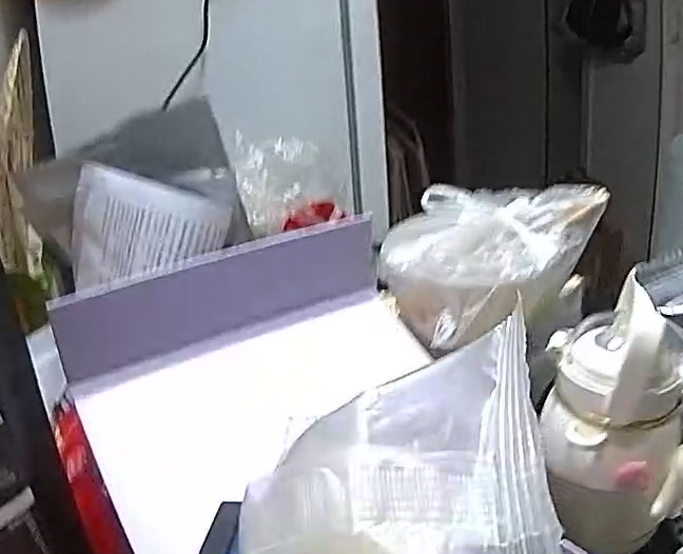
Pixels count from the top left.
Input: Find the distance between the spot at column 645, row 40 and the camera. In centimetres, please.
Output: 184.9 centimetres
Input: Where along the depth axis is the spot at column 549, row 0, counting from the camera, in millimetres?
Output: 2778 millimetres
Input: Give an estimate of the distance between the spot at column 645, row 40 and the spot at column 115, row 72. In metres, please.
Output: 1.697 metres
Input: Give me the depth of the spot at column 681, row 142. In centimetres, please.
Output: 89.7 centimetres
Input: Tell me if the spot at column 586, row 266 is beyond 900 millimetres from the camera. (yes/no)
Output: Yes
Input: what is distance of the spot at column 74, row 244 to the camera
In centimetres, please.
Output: 52.7 centimetres
